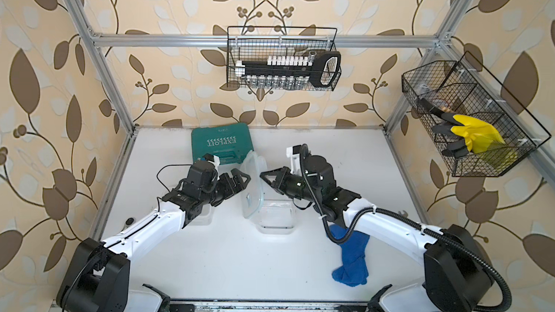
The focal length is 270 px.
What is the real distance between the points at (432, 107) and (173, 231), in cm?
74.7
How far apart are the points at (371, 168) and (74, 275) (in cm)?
103.3
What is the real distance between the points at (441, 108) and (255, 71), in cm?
54.9
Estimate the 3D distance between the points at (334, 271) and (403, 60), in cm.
80.1
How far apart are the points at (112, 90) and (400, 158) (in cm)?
124.5
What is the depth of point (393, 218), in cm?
52.5
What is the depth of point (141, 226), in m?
0.52
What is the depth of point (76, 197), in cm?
89.4
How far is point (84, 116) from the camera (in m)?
0.93
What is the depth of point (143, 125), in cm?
126.0
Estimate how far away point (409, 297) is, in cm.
56.4
